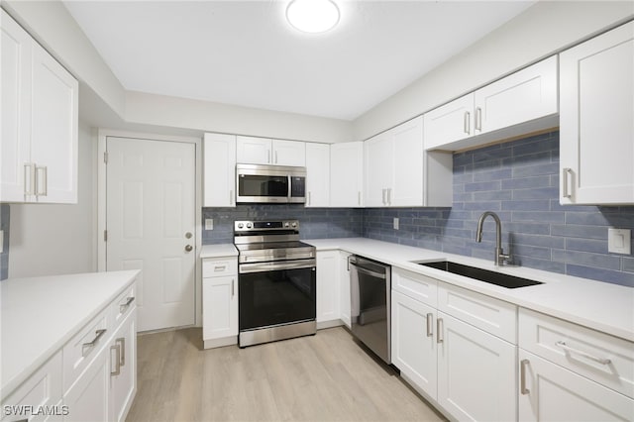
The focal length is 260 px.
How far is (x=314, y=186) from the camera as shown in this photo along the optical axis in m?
3.13

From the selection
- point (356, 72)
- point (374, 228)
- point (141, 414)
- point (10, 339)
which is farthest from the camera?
point (374, 228)

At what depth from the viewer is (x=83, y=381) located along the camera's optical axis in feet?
3.51

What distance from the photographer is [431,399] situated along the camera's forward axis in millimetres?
1725

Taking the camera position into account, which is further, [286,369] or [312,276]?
[312,276]

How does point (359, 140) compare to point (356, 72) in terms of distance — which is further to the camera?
point (359, 140)

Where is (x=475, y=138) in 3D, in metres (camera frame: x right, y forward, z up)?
(1.10, 1.81, 0.51)

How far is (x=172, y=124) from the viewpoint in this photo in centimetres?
254

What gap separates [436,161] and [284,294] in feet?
6.25

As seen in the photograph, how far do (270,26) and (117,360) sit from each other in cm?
209

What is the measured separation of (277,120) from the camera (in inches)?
116

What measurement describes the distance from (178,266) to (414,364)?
2534 mm

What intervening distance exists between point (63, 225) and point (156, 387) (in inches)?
58.2

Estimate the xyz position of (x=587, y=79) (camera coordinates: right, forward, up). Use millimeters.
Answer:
(1261, 1208, 611)

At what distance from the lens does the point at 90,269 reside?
8.47 ft

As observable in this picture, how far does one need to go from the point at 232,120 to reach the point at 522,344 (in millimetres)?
2884

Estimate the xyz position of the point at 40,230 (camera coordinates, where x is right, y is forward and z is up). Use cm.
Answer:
(-193, 181, -13)

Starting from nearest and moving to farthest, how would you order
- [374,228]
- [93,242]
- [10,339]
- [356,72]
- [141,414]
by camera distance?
[10,339] < [141,414] < [356,72] < [93,242] < [374,228]

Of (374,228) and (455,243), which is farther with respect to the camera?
(374,228)

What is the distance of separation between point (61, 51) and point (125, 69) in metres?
0.74

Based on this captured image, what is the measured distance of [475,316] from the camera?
55.6 inches

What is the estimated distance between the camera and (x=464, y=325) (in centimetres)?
148

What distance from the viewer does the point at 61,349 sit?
92 cm
